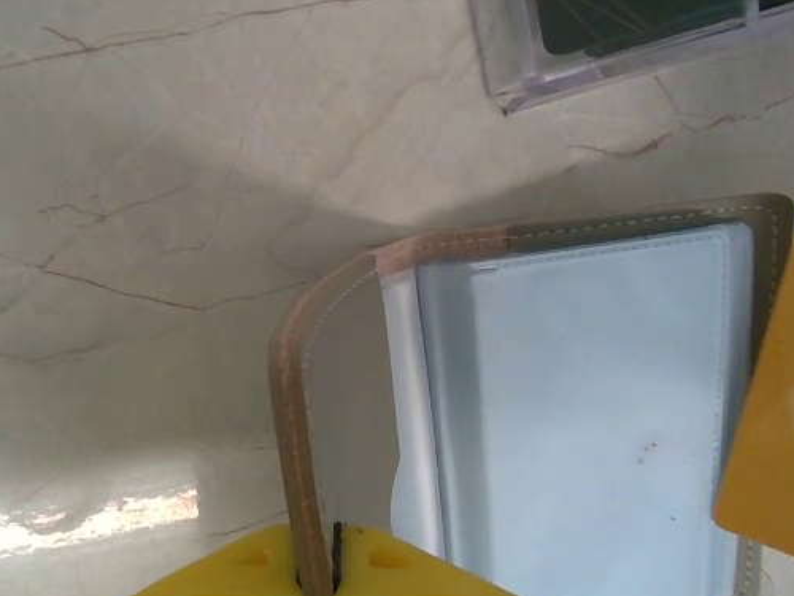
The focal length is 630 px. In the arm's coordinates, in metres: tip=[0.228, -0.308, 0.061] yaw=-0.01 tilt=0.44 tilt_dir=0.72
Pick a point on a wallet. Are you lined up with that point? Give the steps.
Wallet: at (512, 398)
Going straight down, the gripper lands at: (254, 462)
Offset right in the image ≈ 0.052 m
Offset up in the image ≈ 0.015 m
Image right, in the arm's axes = (cos(yaw), sin(yaw)) = (cos(-0.01), sin(-0.01)) = (1.000, -0.010)
Image up, in the arm's axes = (-sin(yaw), cos(yaw)) = (0.010, 1.000)
Move = offset right × image right + offset up × image up = 0.052 × (1.000, -0.010) + 0.015 × (0.010, 1.000) = (0.052, 0.014) m
New position = tip + move = (0.228, -0.308) + (0.052, 0.014) = (0.280, -0.294) m
Distance to move = √(0.052² + 0.014²) = 0.054 m
Lined up (within 0.02 m)? 0.054 ≥ 0.02, so no
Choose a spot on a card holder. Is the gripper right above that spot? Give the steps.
Card holder: at (350, 415)
Going straight down, the gripper lands at: (254, 462)
Offset right in the image ≈ 0.010 m
Offset up in the image ≈ 0.019 m
Image right, in the arm's axes = (cos(yaw), sin(yaw)) = (cos(-0.01), sin(-0.01)) = (1.000, -0.010)
Image up, in the arm's axes = (-sin(yaw), cos(yaw)) = (0.010, 1.000)
Move = offset right × image right + offset up × image up = 0.010 × (1.000, -0.010) + 0.019 × (0.010, 1.000) = (0.010, 0.019) m
New position = tip + move = (0.228, -0.308) + (0.010, 0.019) = (0.238, -0.289) m
Distance to move = √(0.010² + 0.019²) = 0.021 m
Lined up (within 0.02 m)? 0.021 ≥ 0.02, so no
